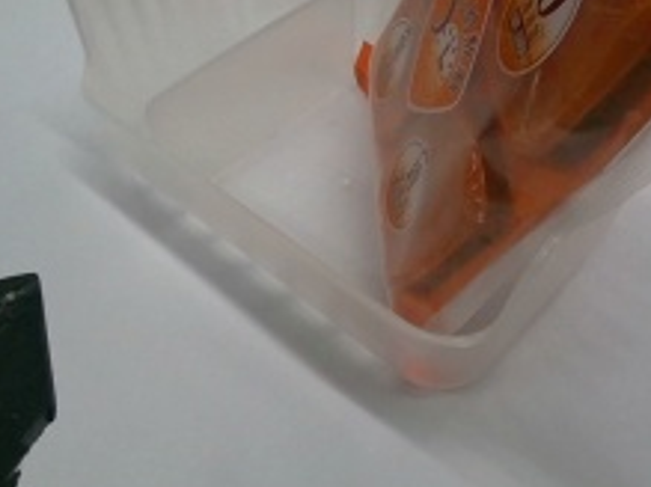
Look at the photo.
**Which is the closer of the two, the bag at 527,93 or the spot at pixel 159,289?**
The bag at 527,93

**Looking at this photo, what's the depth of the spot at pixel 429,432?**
23.5 cm

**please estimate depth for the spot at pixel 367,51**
34.3 cm

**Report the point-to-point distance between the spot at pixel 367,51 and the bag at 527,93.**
17.8 cm

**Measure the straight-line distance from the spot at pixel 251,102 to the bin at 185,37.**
6.1 cm

